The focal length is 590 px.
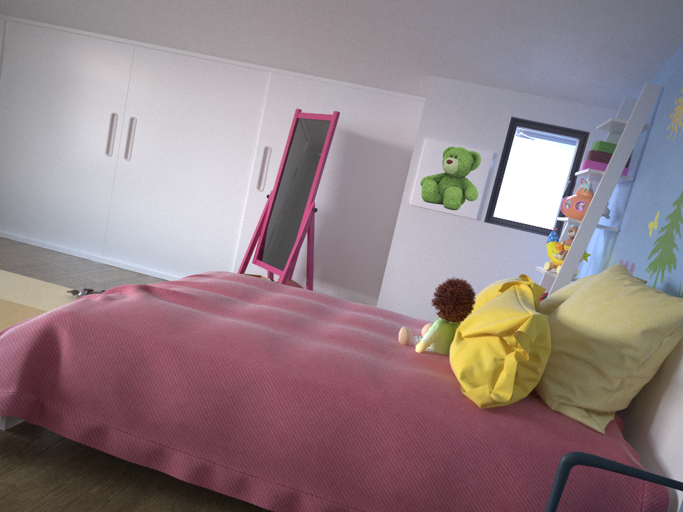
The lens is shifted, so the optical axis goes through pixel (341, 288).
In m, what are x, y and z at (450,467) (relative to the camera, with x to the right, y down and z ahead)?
(0.31, 0.50, 1.66)

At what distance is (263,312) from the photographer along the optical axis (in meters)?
2.34

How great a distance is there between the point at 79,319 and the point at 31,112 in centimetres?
367

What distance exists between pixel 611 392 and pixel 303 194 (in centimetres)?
255

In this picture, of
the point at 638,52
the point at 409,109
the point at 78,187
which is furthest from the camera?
the point at 78,187

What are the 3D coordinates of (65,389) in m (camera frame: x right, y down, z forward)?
(-0.85, 0.31, 1.82)

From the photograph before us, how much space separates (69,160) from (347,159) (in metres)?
2.30

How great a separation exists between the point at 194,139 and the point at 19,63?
1619 millimetres

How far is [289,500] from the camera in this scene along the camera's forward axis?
5.55 ft

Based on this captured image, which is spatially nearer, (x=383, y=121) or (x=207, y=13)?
(x=207, y=13)

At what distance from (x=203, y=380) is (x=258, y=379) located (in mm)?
165

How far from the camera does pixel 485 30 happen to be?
3.15 meters

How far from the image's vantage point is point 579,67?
3.27 meters

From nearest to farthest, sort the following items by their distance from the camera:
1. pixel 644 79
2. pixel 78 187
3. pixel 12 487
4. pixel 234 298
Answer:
pixel 12 487 → pixel 234 298 → pixel 644 79 → pixel 78 187

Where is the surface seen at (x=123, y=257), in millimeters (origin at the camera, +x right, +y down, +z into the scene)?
(-1780, -257, 4812)

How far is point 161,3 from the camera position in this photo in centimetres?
380

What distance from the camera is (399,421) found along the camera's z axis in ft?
5.66

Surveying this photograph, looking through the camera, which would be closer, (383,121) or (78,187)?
(383,121)

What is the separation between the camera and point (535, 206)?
3.87 metres

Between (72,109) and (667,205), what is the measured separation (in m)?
4.32

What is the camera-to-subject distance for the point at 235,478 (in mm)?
1714

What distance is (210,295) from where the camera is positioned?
243 centimetres

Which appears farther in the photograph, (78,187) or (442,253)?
(78,187)
